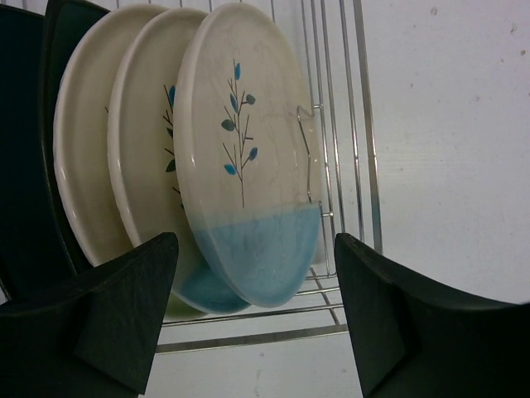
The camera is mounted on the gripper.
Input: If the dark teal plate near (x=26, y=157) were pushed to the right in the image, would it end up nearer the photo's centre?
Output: yes
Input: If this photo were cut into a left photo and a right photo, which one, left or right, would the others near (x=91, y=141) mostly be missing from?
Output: right
